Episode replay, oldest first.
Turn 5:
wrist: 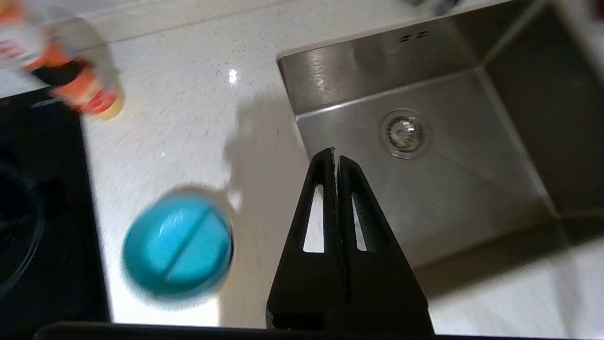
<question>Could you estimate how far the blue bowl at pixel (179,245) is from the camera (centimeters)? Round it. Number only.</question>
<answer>39</answer>
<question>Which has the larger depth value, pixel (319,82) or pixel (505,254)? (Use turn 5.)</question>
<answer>pixel (319,82)</answer>
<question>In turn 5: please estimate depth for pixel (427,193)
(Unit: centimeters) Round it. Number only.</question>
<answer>67</answer>
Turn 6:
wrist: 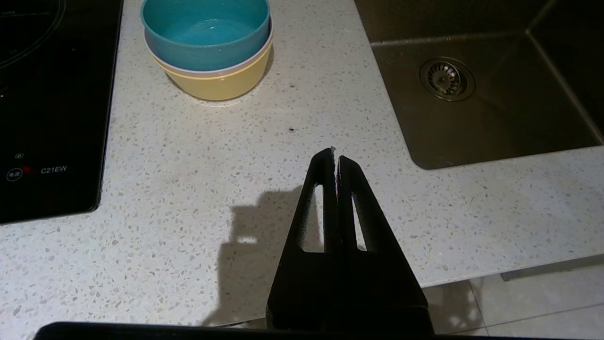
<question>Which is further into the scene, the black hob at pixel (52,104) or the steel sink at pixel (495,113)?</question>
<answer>steel sink</answer>
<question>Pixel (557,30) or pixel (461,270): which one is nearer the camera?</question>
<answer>pixel (461,270)</answer>
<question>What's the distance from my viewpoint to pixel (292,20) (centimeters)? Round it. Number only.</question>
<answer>39</answer>
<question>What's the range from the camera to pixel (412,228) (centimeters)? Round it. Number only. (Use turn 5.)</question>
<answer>65</answer>
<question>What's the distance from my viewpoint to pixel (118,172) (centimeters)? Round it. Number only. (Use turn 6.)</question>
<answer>28</answer>
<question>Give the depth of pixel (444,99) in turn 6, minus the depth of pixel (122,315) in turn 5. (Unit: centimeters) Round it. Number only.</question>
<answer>27</answer>
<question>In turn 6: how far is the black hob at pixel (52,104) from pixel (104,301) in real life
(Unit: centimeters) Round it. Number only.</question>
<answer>21</answer>
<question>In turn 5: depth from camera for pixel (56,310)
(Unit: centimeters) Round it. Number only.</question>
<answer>37</answer>
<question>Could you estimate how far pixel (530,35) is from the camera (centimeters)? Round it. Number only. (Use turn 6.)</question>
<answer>71</answer>
